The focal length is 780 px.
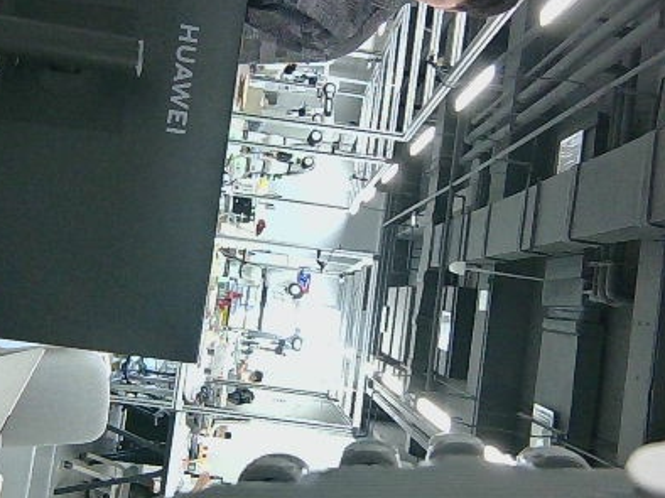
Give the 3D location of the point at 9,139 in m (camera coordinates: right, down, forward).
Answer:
(-0.307, -0.104, 0.734)

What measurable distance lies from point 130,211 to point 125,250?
3.7 centimetres

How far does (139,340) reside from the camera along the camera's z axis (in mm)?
741

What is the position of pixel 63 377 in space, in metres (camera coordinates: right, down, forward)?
(-0.478, 0.228, 1.372)

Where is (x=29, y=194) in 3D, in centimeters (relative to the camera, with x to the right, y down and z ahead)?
(-28.8, -5.1, 73.5)

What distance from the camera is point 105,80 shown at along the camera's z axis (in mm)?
735

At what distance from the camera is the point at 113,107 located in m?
0.736

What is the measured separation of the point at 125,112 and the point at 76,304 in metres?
0.189

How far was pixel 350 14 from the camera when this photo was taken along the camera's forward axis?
140.4cm

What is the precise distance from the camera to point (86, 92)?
73.5 centimetres

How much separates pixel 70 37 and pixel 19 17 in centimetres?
8.6

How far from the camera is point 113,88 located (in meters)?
0.736

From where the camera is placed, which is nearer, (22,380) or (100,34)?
(100,34)

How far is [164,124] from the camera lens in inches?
29.02

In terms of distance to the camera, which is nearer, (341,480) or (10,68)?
(341,480)

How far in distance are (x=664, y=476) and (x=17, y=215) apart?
0.731m

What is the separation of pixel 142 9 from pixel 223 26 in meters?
0.078

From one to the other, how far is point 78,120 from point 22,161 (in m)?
0.066

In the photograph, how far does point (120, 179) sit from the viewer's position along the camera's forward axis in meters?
0.736

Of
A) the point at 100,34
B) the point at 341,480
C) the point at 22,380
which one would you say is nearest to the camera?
the point at 341,480

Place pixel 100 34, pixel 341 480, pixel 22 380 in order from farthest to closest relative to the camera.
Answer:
pixel 22 380
pixel 100 34
pixel 341 480

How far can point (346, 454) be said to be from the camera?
0.144 m
